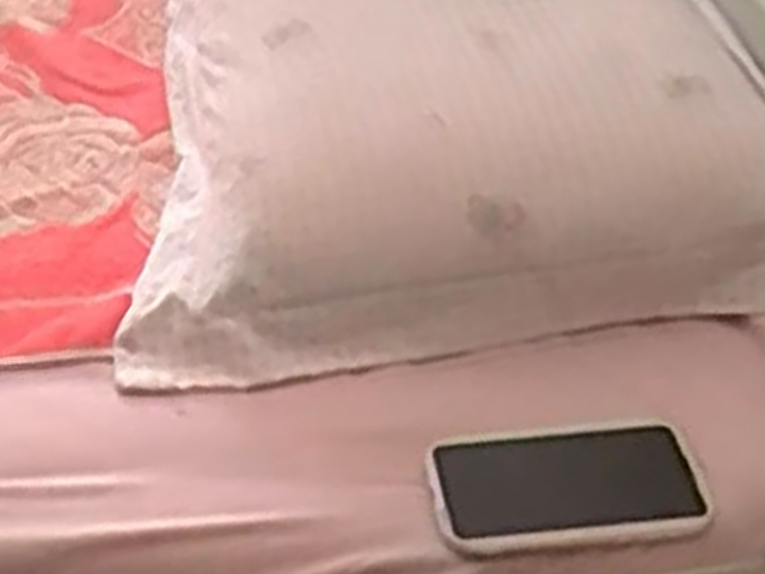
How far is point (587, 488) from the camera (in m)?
0.778
